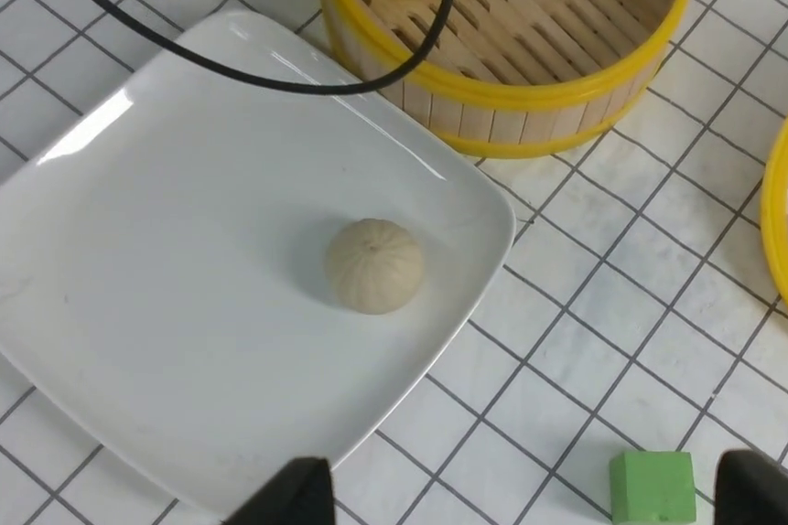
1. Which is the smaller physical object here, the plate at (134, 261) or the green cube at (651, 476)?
The green cube
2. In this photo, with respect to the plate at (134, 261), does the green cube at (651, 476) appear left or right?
Right
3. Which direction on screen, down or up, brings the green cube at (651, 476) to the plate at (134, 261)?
Up
